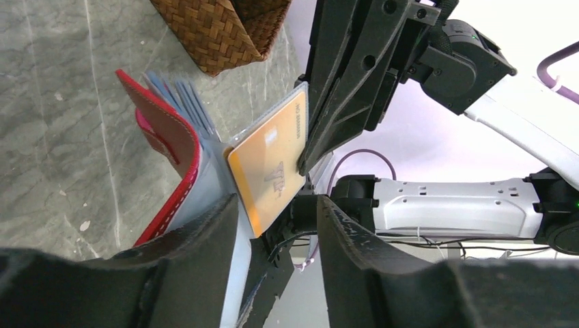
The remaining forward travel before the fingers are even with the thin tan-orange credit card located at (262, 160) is 14 millimetres.
